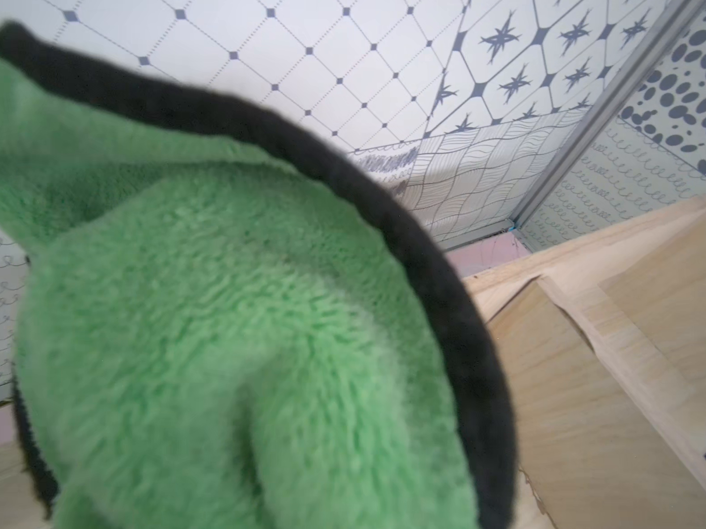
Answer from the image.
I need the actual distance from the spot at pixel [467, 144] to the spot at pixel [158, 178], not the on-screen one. ~0.465m.
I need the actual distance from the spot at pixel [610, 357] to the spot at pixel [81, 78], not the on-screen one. ~0.233m.
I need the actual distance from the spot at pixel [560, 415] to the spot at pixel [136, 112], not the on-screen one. ~0.243m.
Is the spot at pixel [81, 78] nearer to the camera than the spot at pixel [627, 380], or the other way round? The spot at pixel [81, 78].
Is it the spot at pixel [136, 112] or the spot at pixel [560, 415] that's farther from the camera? The spot at pixel [560, 415].
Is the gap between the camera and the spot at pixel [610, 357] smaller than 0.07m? No.
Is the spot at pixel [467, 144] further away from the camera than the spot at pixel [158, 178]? Yes.
